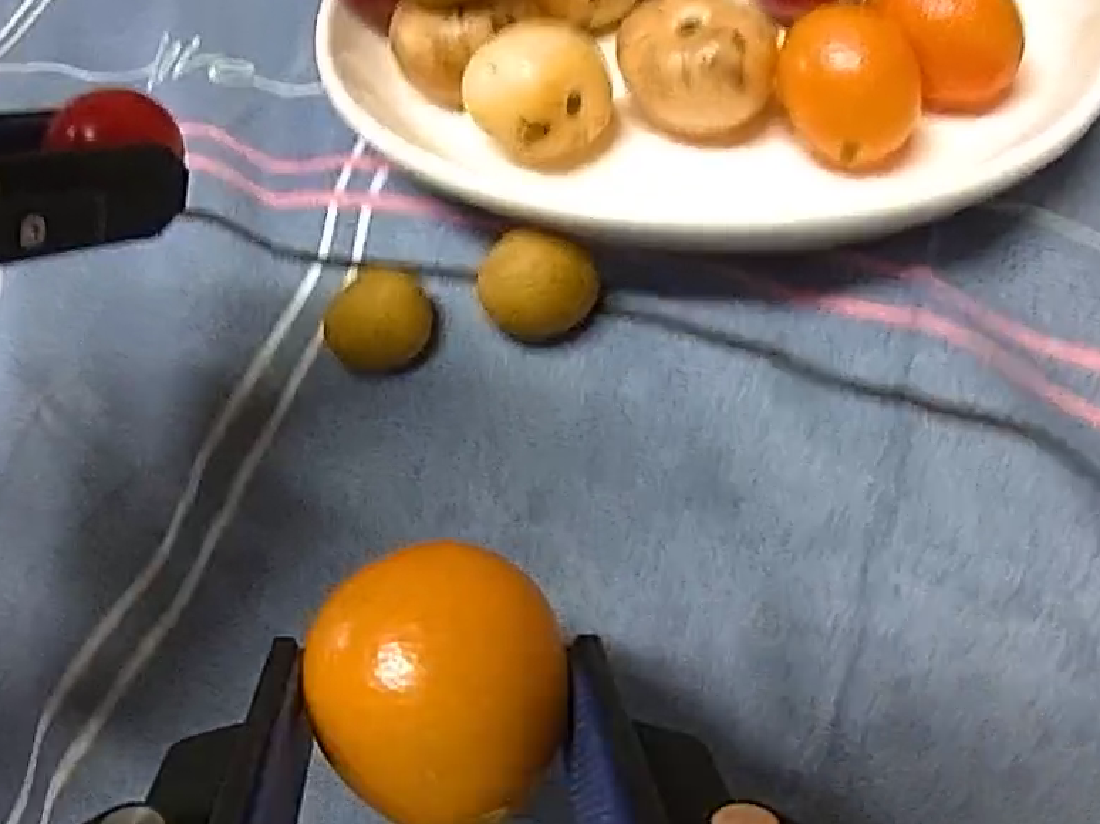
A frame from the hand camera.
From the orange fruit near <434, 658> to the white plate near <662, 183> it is 6.1 inches.
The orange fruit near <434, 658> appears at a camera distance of 4.1 inches.
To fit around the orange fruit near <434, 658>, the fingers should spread 1.4 inches.
